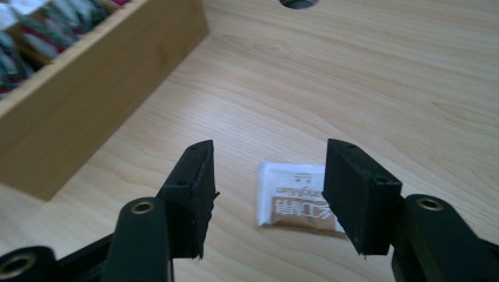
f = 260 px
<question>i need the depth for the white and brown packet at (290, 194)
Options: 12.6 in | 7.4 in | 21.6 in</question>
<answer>7.4 in</answer>
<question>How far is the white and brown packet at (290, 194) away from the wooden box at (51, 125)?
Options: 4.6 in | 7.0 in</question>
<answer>7.0 in</answer>
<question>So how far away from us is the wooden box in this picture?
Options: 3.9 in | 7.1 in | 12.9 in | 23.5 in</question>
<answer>7.1 in</answer>
